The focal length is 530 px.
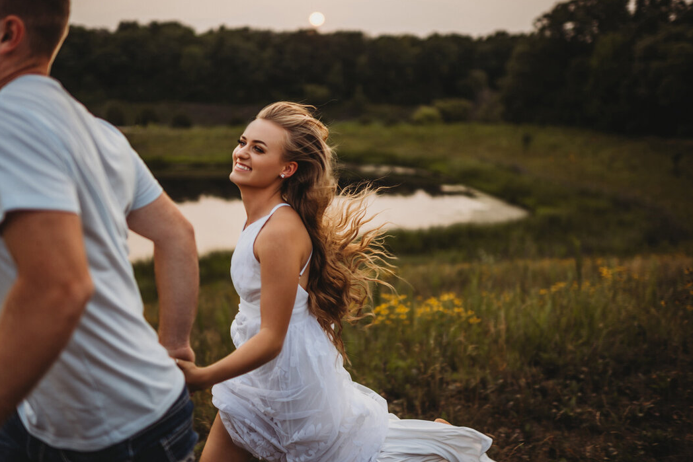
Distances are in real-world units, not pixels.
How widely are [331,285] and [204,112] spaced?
3691cm

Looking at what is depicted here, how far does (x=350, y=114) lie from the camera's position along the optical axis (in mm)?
63154

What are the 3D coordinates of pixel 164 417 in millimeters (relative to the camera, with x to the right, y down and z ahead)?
(-448, 459, 1291)

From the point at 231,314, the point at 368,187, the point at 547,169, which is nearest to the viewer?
the point at 368,187

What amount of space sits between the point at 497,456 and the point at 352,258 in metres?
1.60

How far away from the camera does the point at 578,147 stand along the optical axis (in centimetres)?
4206

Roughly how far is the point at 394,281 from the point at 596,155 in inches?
1327

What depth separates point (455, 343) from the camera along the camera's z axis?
4452mm

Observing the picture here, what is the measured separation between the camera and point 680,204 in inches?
987

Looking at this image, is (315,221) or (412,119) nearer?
(315,221)

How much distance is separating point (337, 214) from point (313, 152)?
45 cm

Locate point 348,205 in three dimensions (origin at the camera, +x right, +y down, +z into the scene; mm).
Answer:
(8, -146, 2951)

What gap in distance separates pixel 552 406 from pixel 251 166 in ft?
9.33

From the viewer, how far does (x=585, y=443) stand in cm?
348

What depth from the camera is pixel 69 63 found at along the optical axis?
14995 mm

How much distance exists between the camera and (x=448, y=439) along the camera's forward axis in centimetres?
261

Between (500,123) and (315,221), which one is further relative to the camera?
(500,123)

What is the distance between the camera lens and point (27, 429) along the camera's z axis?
53.3 inches

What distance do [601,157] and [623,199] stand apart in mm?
11065

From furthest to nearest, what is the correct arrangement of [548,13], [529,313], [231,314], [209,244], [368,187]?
[548,13], [209,244], [231,314], [529,313], [368,187]

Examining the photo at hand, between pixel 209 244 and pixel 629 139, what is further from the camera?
pixel 629 139

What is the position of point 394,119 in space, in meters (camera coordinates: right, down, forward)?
(5.55, -12.96, 61.25)

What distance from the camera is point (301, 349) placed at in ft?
7.64
